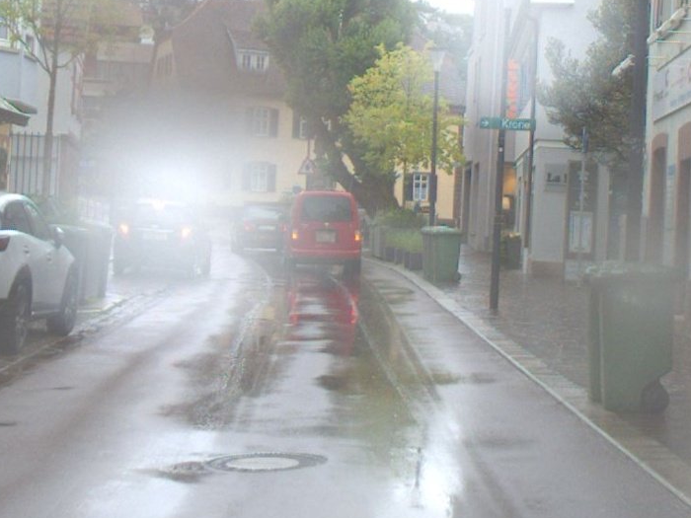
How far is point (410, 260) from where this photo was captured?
40791 millimetres

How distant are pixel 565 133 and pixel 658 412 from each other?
25904 mm

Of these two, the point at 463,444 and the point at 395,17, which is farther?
the point at 395,17

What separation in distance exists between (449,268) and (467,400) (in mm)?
21208

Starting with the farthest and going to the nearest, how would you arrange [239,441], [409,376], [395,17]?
[395,17]
[409,376]
[239,441]

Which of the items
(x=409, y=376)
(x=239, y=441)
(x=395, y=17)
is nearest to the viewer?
(x=239, y=441)

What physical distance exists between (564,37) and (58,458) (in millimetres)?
29508

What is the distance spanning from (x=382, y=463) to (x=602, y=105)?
79.6 ft

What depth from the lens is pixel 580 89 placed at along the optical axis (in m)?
33.0

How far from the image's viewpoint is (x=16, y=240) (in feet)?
51.3

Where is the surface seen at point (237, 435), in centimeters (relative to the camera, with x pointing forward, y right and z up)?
(1077, -73, -113)

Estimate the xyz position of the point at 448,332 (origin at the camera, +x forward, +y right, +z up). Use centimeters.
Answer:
(2012, 130, -87)

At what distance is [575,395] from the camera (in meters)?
13.2

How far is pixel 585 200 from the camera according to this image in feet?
108

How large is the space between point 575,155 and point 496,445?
27692mm

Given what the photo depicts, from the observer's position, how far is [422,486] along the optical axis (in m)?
8.93

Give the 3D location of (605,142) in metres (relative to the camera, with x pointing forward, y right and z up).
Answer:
(33.06, 5.42, 2.32)

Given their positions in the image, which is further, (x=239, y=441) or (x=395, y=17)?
(x=395, y=17)

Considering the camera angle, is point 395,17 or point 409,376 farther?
point 395,17

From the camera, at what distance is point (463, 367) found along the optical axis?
50.8 feet

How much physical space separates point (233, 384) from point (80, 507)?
18.3ft

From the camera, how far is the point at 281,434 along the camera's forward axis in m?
10.9

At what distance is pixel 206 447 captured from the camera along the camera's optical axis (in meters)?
10.2
